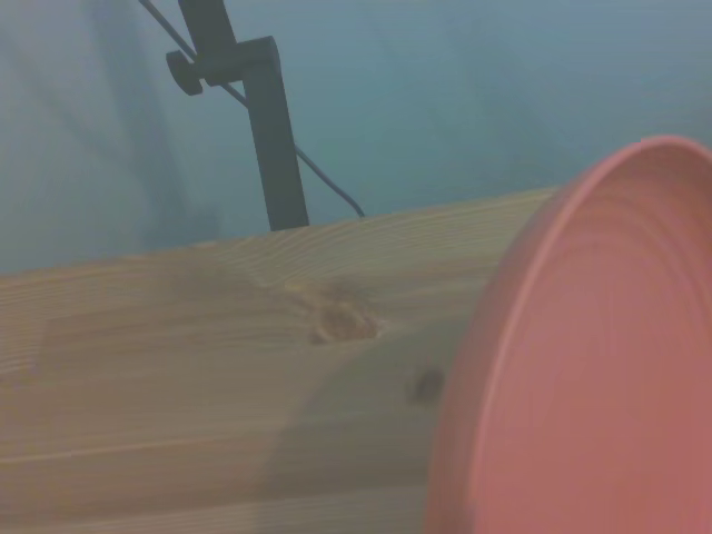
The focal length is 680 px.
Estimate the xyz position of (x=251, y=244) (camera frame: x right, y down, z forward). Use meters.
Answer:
(-0.063, -0.016, 0.421)

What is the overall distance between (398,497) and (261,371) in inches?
3.99

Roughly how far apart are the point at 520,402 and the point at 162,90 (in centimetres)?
60.5

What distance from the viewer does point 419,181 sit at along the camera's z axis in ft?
2.658

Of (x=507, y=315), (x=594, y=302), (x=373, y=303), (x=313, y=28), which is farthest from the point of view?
(x=313, y=28)

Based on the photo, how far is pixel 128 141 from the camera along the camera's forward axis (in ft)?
2.460

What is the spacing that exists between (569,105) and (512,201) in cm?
38.3

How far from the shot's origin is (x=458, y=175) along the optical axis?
2.638 feet

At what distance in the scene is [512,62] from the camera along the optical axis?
691mm

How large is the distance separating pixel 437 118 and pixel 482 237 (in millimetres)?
379

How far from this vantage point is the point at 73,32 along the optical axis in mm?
647

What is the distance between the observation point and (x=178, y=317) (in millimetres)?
400

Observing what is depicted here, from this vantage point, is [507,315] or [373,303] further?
[373,303]

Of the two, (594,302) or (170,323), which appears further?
(170,323)

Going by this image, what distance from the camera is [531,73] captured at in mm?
701

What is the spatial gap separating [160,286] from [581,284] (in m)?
0.278

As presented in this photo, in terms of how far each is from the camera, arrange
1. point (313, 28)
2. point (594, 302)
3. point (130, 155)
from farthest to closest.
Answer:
point (130, 155)
point (313, 28)
point (594, 302)

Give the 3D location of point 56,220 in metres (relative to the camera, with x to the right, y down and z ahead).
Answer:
(-0.362, -0.061, 0.838)

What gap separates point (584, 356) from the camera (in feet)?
0.708

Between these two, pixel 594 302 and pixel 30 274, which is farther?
pixel 30 274

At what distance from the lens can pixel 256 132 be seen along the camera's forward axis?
1.585ft

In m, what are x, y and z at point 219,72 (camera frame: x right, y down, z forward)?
(-0.094, -0.139, 0.484)

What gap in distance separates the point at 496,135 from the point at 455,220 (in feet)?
1.283
